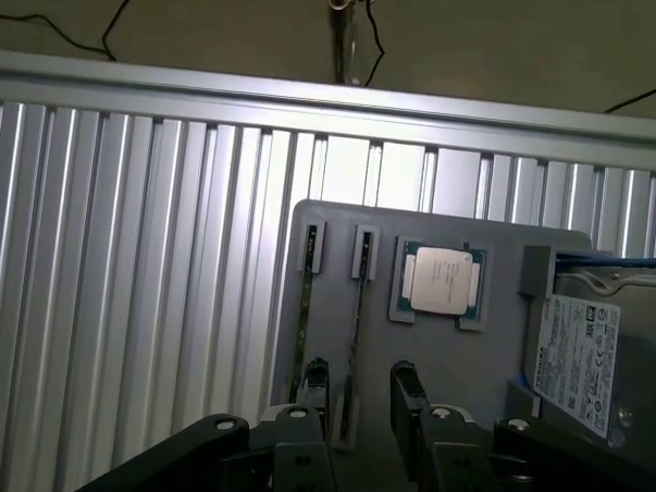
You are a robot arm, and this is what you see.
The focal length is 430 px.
I need the actual distance from the hard drive located at [586, 355] to the ram located at [357, 310], not the on-screen one. Answer in a sentence.
The actual distance between the hard drive located at [586, 355] and the ram located at [357, 310] is close to 0.132 m.

What's the 3D distance the processor located at [444, 281] to the spot at pixel [141, 48]? Answer in a sentence.
The distance separating the processor located at [444, 281] and the spot at pixel [141, 48] is roughly 1.194 m.

Depth of the ram located at [357, 310] from the viewer? Answer in a sentence.
The scene depth at the ram located at [357, 310] is 0.285 m.

Checking: how far is the hard drive located at [586, 355] from my camera right now? Answer in a sentence.
Measured from the camera, the hard drive located at [586, 355] is 0.215 m away.

